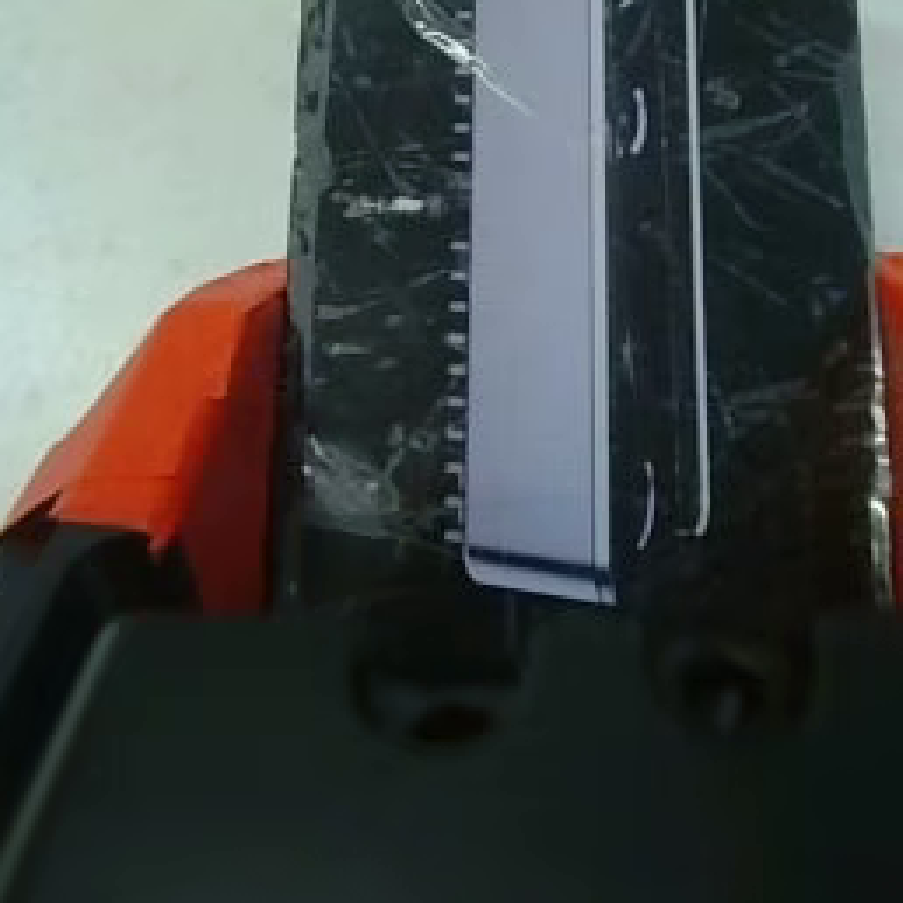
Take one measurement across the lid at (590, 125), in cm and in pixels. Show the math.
Real span ≈ 6.0 cm
Endpoints: (299, 115), (859, 136)
Apparent span = √((859 − 299)² + (136 − 115)²) = 560 px
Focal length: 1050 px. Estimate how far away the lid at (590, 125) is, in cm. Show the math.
Depth = focal length × real span / apparent span = 1050 × 6.0 / 560 = 11.2 cm
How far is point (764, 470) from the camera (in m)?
0.10
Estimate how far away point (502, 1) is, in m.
0.12
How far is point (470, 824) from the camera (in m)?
0.05
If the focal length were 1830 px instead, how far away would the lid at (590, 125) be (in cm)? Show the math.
Depth = focal length × real span / apparent span = 1830 × 6.0 / 560 = 19.6 cm
